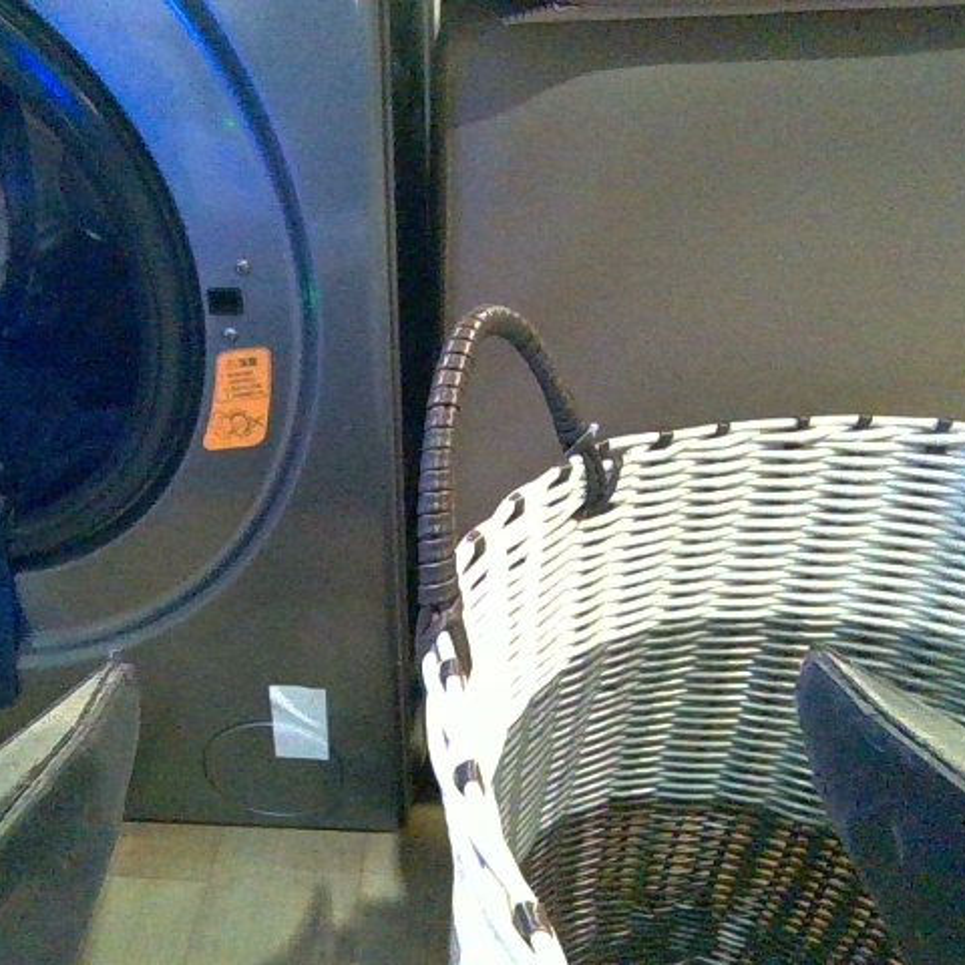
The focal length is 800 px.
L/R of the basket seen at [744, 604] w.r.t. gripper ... Right
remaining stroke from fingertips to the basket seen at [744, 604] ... 276 mm
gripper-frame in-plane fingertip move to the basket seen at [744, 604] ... Right: 192 mm, down: 205 mm
